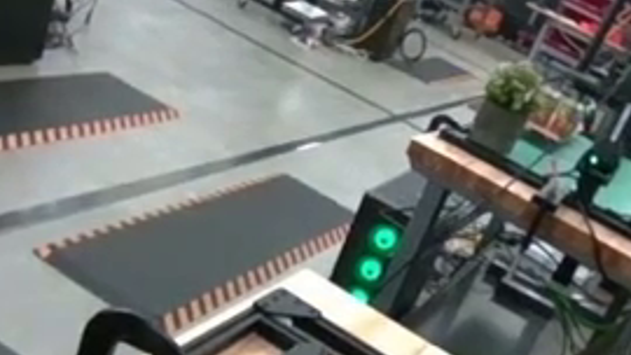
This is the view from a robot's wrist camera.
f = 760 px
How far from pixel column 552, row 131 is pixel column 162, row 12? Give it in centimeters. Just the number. 385.9
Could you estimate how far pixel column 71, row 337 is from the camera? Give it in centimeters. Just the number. 210.2
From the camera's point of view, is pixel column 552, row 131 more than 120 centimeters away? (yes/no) Yes
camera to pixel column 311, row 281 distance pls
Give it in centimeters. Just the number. 97.8
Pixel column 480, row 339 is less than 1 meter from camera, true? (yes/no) No
